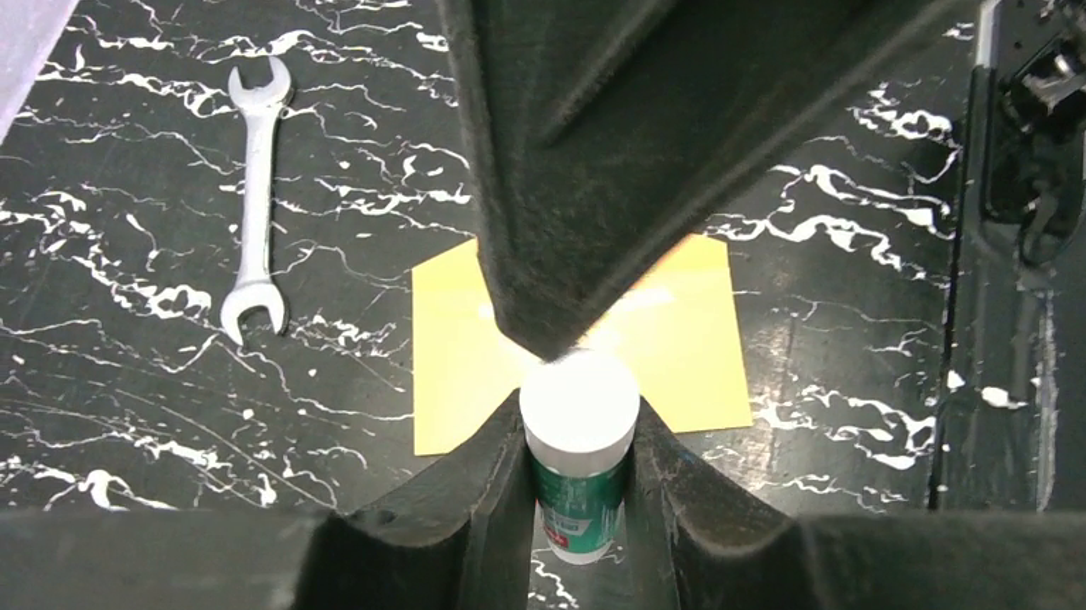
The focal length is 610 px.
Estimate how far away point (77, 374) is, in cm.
40.8
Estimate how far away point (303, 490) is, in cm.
39.0
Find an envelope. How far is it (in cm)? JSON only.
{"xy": [669, 326], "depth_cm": 41.7}
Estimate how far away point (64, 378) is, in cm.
40.7
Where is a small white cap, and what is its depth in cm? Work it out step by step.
Location: (581, 399)
Edge pixels: (526, 425), (638, 400)
Apparent span = √((638 − 526)² + (425 − 400)²) = 115 px
Real span ≈ 2.0 cm
Distance = focal length × real span ÷ apparent span = 610 × 2.0 ÷ 115 = 10.6 cm
